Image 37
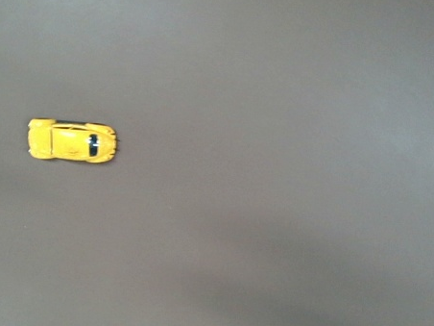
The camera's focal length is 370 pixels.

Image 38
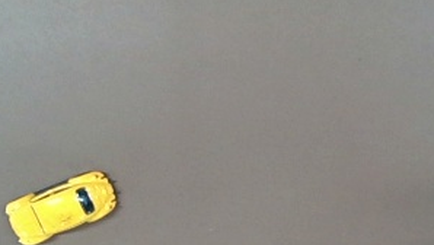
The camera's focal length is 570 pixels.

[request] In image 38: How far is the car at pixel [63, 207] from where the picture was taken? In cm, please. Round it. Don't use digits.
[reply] fifty-two centimetres
